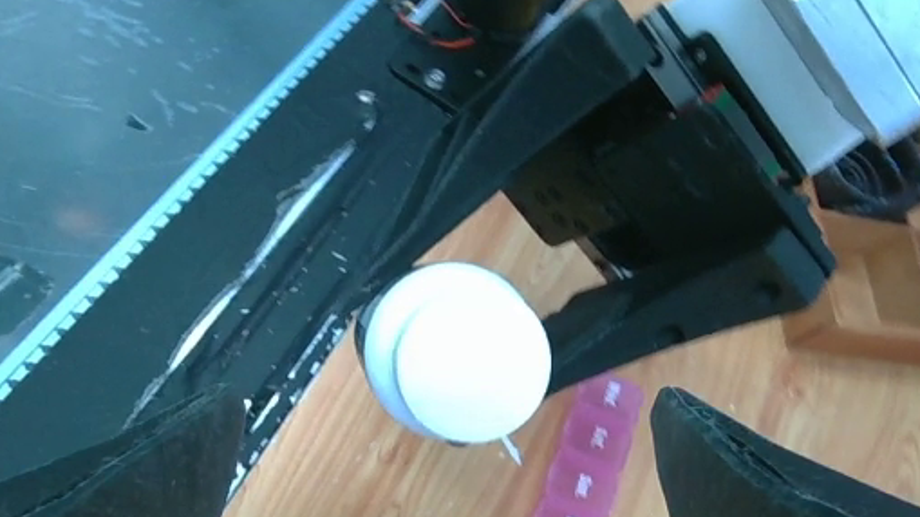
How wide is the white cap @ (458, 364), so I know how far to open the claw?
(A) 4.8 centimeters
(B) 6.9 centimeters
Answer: A
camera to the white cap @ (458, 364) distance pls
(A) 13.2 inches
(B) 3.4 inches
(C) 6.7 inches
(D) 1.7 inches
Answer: C
